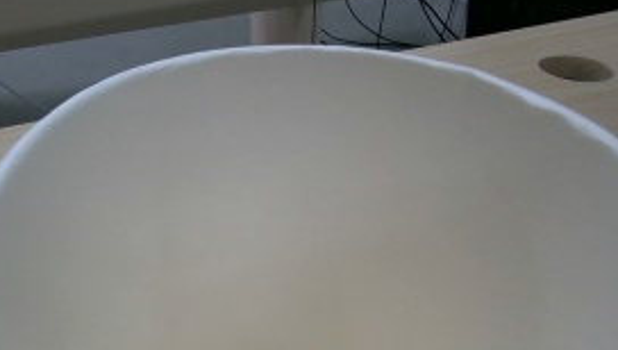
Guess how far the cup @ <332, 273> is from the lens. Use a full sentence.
The cup @ <332, 273> appears at a camera distance of 14.9 cm.

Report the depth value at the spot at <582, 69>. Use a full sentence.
The depth of the spot at <582, 69> is 40.0 cm.

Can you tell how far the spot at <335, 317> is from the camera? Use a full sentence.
Looking through the camera, the spot at <335, 317> is about 15.8 cm away.

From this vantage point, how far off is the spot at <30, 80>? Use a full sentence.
From the lens, the spot at <30, 80> is about 147.3 cm away.

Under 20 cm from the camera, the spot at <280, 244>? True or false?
True

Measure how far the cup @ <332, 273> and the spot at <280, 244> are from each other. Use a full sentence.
In the real scene, the cup @ <332, 273> and the spot at <280, 244> are separated by 1.9 cm, point to point.

